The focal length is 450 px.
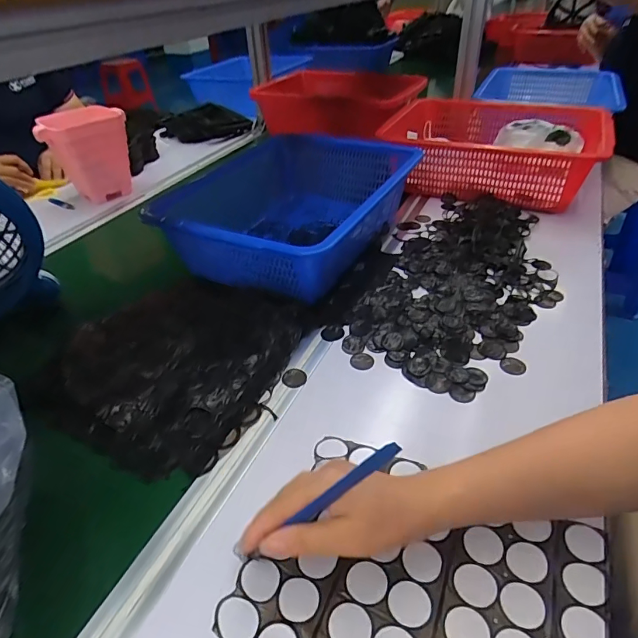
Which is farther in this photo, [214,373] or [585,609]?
[214,373]

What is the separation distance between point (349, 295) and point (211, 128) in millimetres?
747

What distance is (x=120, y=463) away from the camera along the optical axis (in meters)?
0.441

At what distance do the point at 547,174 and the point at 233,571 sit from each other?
733mm

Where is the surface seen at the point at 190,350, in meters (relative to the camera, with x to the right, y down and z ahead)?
(-0.155, 0.039, 0.541)

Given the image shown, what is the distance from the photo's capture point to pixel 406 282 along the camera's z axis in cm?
63.8

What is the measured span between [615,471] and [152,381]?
449 mm

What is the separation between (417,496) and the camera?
312mm

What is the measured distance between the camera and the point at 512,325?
0.566 m

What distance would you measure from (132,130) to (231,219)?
0.347 m

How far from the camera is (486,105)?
910 millimetres

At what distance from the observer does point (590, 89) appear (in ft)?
3.849

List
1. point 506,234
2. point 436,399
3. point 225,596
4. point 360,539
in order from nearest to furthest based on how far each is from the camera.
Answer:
point 360,539 < point 225,596 < point 436,399 < point 506,234

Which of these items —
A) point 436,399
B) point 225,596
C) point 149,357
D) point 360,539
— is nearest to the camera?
point 360,539

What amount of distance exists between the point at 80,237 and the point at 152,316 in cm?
46.3

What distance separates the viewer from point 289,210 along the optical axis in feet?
3.076

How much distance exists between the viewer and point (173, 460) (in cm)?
44.0

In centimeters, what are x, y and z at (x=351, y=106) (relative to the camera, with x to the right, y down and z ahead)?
(7.3, -47.8, 100.4)

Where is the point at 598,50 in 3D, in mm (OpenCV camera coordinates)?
(902, -866, 1443)

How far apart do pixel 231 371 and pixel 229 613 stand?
246mm

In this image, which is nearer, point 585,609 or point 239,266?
point 585,609

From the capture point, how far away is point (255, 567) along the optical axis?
350mm

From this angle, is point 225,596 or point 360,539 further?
point 225,596
